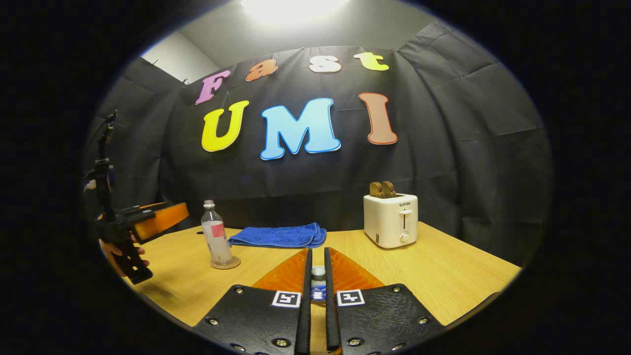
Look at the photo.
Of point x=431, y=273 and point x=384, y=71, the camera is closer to point x=431, y=273.
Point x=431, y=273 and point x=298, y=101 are 87.7 cm apart.
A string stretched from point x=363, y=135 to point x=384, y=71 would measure 56.9 cm.
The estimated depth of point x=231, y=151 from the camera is 67.3 cm.
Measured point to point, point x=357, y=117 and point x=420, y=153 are 34.8 cm apart.
